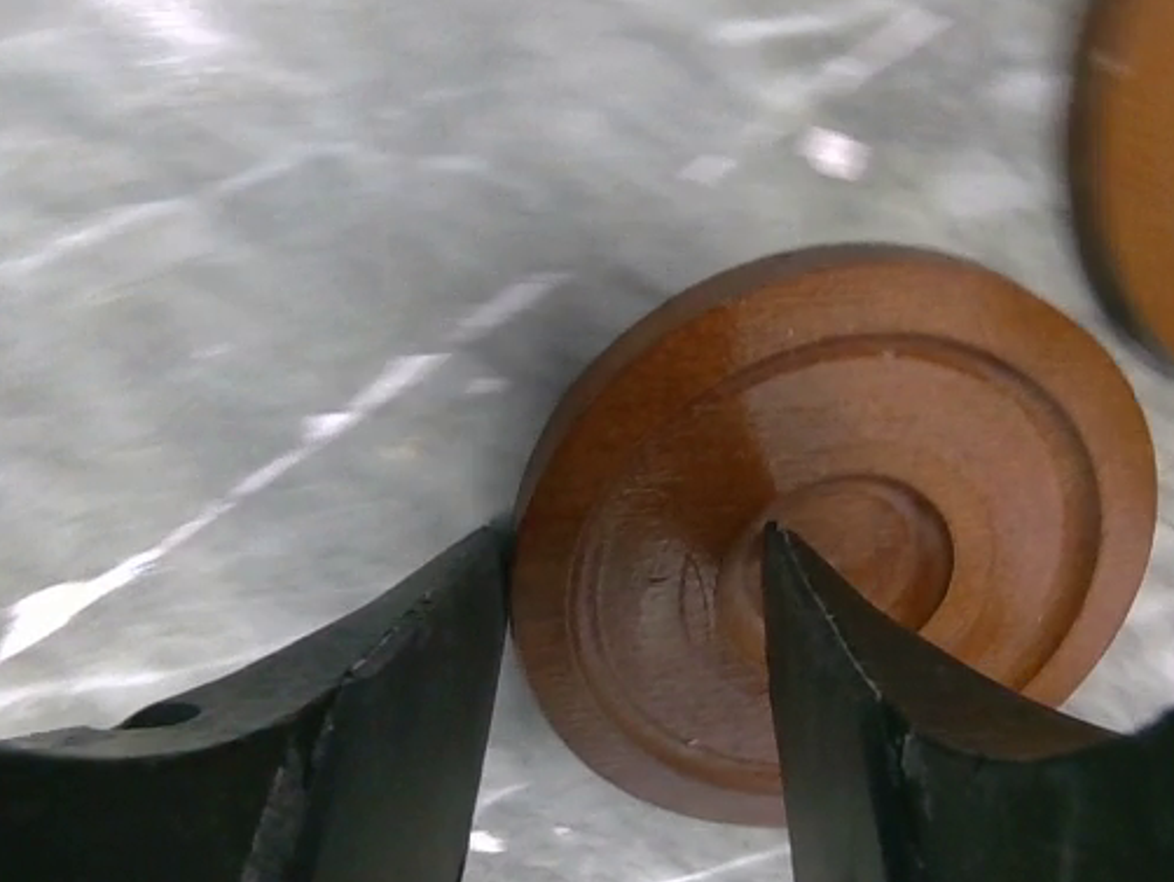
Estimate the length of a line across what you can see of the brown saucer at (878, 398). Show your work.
Real size ≈ 10.8 cm
Edges: (519, 647), (1129, 386)
Size in pixels = √((1129 - 519)² + (647 - 386)²) = 663 px
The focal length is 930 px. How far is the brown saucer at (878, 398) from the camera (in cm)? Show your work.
Distance = focal length · real size / size in pixels = 930 · 10.8 / 663 = 15.1 cm
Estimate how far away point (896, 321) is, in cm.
13.8
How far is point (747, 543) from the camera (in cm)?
15.2
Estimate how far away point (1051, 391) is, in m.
0.15
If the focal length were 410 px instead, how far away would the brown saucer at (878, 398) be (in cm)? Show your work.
Distance = focal length · real size / size in pixels = 410 · 10.8 / 663 = 6.7 cm
